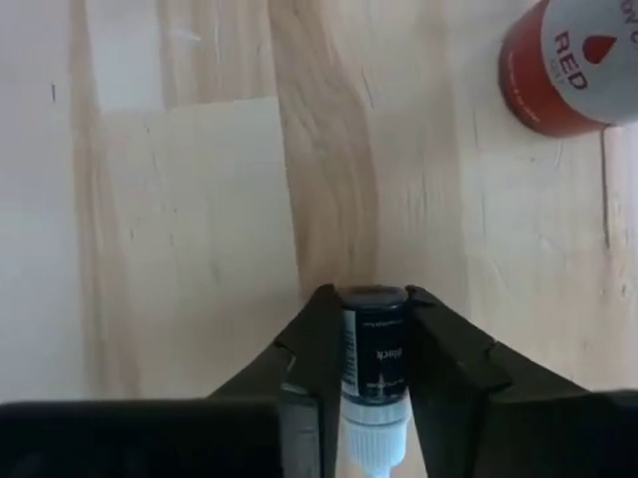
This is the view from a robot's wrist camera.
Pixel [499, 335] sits 11.3 centimeters from the camera.
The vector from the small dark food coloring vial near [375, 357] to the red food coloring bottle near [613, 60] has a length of 7.2 centimeters.
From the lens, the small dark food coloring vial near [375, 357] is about 9.3 centimeters away.
